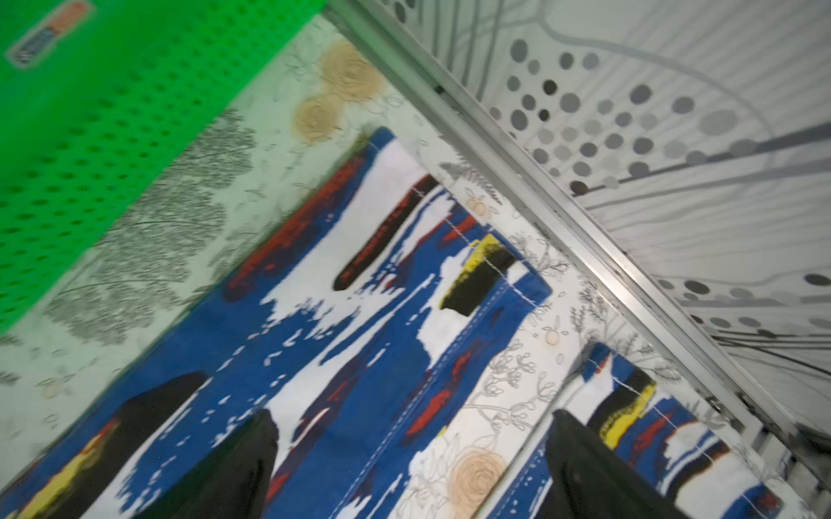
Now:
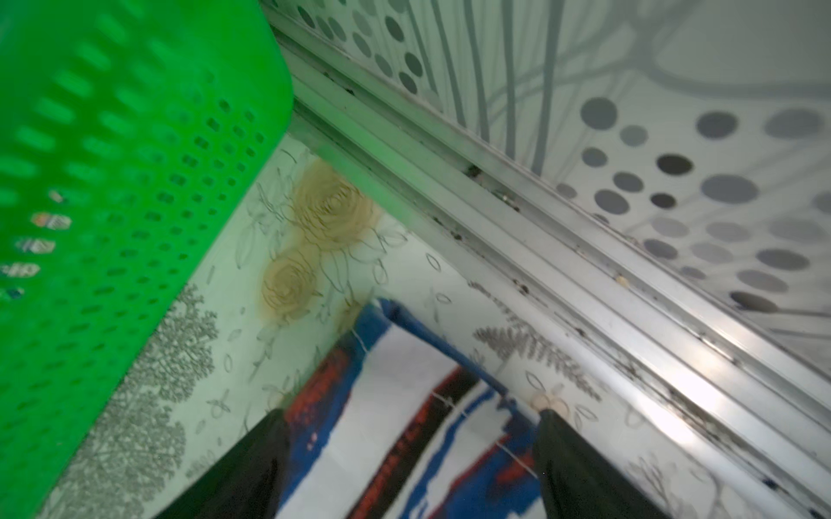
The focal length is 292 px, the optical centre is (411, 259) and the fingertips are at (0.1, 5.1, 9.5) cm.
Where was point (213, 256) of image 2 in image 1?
[253, 89]
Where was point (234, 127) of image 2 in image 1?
out of view
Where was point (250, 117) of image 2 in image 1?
out of view
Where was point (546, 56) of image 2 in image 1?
[497, 6]
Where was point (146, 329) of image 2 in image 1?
[197, 130]
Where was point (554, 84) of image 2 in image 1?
[498, 28]
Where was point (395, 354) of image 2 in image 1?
[392, 160]
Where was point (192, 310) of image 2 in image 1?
[232, 125]
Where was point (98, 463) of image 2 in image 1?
[139, 230]
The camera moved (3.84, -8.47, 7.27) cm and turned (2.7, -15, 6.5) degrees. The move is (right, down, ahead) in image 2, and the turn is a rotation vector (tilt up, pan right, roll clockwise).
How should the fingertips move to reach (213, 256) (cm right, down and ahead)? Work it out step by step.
Match in image 1: (253, 89)
Lens distortion: small, but non-square pixels can throw off triangulation
Estimated depth ≈ 14.8 cm
Right of the camera = (x - centre x) · depth / focal length = (213 - 411) · 14.8 / 292 = -10.0 cm
Down from the camera = (y - centre y) · depth / focal length = (256 - 259) · 14.8 / 292 = -0.2 cm
Offset = (right, down, depth) - fingertips = (-10.0, -0.2, 14.8) - (0.1, 5.1, 9.5) = (-10.1, -5.3, 5.3) cm
Would closing now pinch that exact spot? no
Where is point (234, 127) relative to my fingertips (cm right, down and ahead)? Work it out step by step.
Match in image 1: out of view, so can't triangulate
Estimated depth ≈ 11.9 cm
Right of the camera ≈ -7.2 cm
Down from the camera ≈ -5.0 cm
Offset = (right, down, depth) - fingertips = (-7.2, -5.0, 11.9) - (0.1, 5.1, 9.5) = (-7.3, -10.1, 2.4) cm
Would closing now pinch that exact spot? no
